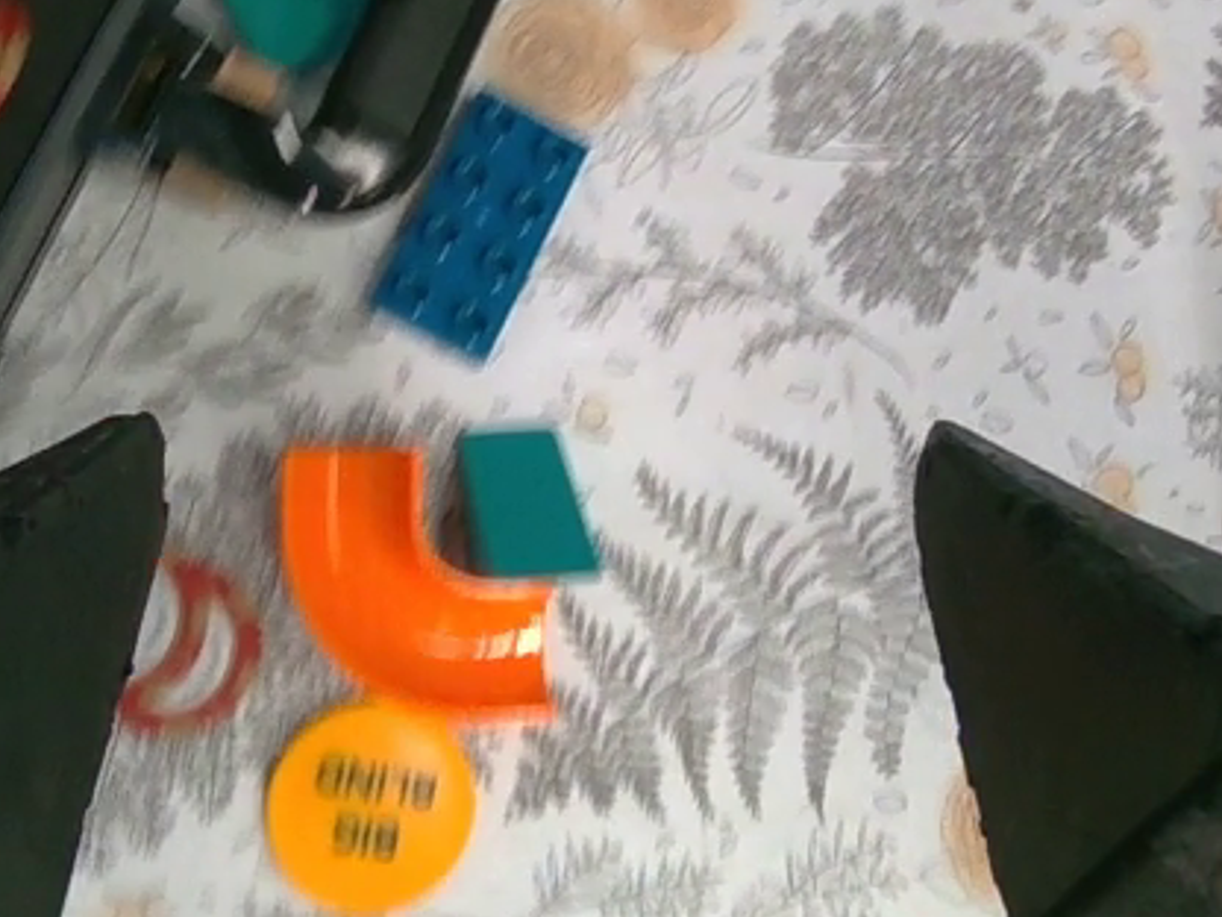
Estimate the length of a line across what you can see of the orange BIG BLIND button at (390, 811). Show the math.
Real size ≈ 4.8 cm
Edges: (268, 811), (474, 811)
Apparent size = 474 − 268 = 206 px
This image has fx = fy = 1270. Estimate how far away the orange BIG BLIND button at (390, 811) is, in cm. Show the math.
Depth = focal length × real size / apparent size = 1270 × 4.8 / 206 = 29.6 cm
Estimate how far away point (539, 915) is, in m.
0.30
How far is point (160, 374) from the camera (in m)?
0.30
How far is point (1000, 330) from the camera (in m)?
0.36
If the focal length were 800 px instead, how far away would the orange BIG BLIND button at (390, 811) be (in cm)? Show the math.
Depth = focal length × real size / apparent size = 800 × 4.8 / 206 = 18.6 cm
